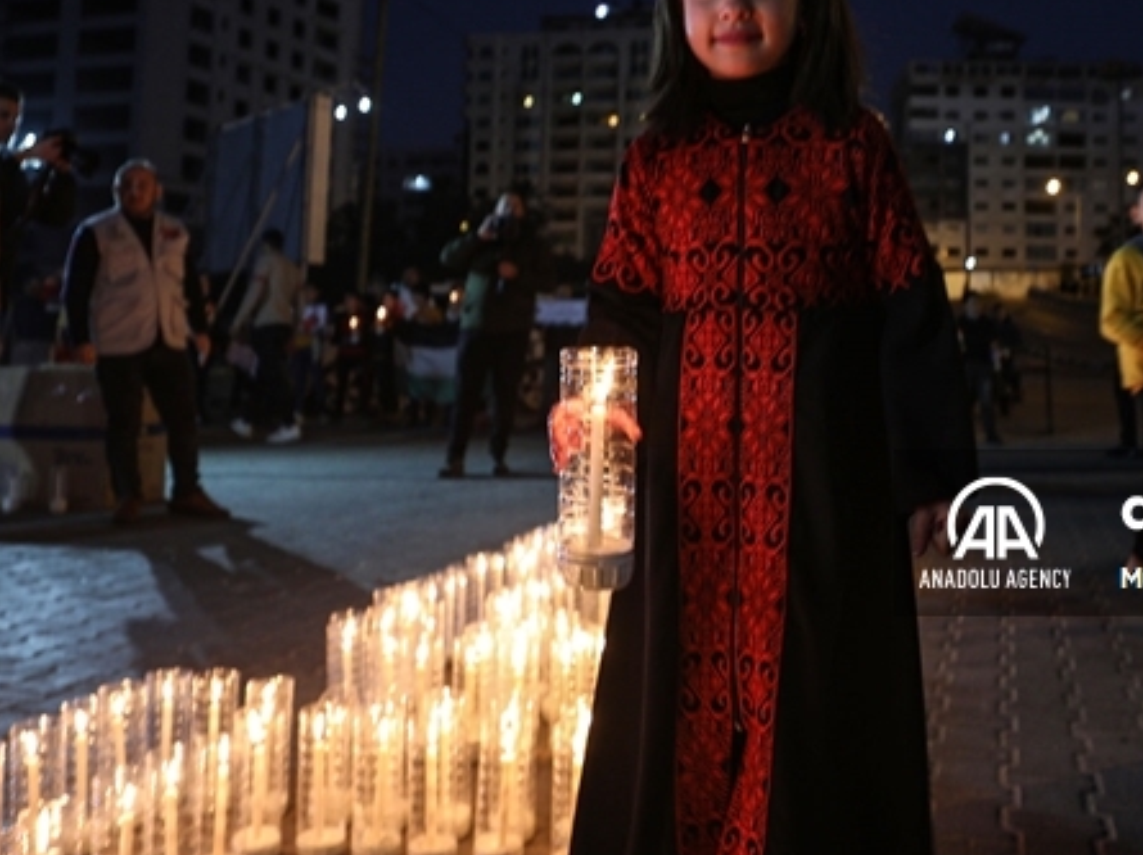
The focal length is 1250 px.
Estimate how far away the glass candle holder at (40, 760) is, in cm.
264.8
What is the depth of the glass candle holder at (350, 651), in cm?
358.8
